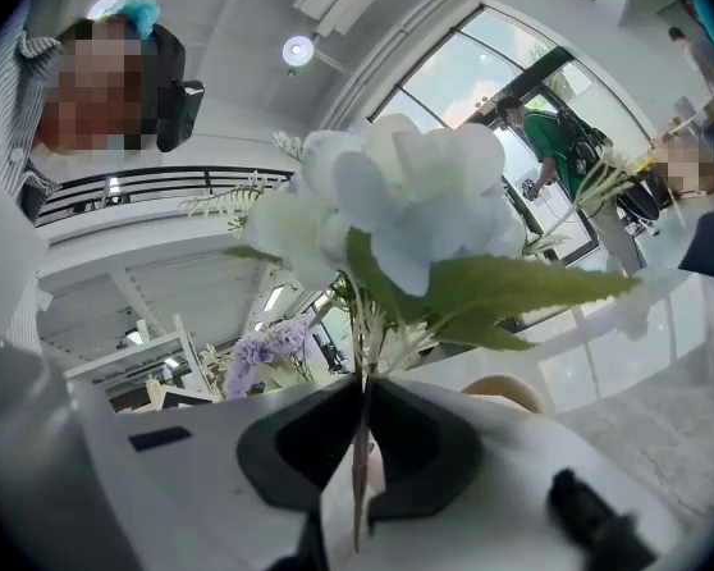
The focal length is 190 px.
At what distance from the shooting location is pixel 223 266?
2388 mm

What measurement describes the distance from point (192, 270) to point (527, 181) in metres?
4.58

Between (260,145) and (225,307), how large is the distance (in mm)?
3127

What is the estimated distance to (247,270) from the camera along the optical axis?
2838mm

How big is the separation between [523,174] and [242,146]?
439.1 centimetres

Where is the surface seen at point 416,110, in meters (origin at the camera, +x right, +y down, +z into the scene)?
(0.988, -2.971, 2.500)

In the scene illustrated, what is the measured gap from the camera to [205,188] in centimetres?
185.0

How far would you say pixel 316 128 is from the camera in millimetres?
3335

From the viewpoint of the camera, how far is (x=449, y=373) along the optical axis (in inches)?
20.32

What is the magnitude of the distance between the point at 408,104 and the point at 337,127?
4.737 feet

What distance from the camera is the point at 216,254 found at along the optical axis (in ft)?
6.91

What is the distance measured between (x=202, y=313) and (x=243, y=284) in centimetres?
99.4

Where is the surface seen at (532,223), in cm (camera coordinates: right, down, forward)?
(248.5, -86.6, 206.3)

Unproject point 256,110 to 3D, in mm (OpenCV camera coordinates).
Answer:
(-2142, -3614, 2926)

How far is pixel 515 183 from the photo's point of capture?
2.02 meters

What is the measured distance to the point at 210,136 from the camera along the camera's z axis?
2.29m

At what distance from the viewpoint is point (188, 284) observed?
221.3 cm
